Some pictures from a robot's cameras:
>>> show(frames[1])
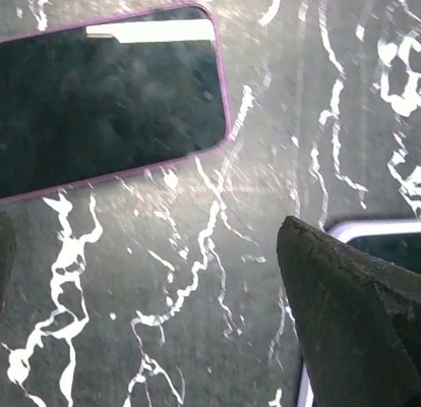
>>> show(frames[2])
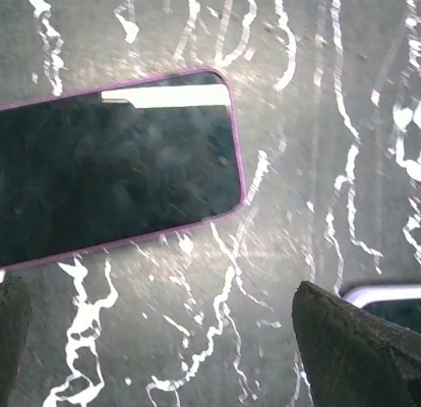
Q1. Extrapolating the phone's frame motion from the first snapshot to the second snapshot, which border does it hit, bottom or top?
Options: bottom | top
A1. bottom

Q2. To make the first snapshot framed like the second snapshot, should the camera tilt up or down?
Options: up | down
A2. up

